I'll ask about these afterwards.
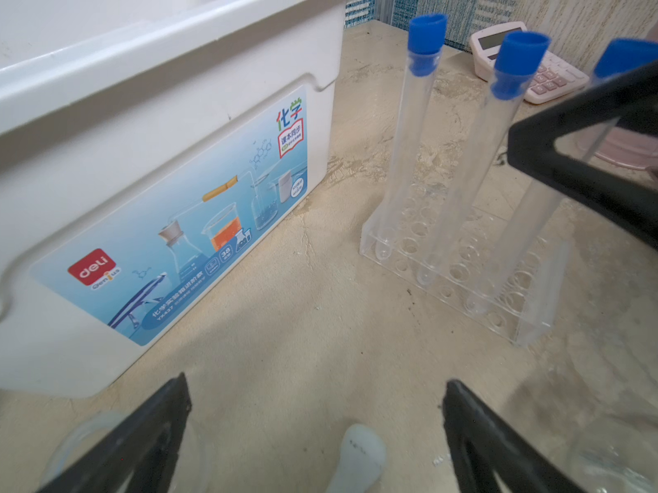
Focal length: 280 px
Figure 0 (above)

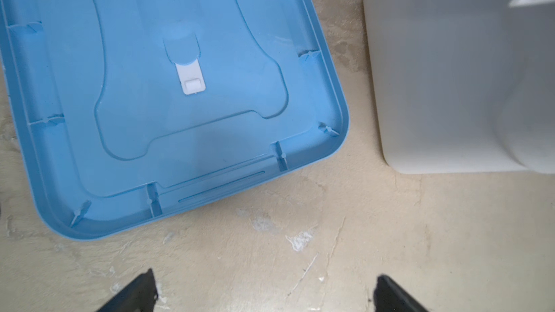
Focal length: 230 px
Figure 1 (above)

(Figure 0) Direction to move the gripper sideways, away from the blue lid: left.
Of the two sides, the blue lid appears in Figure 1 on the left.
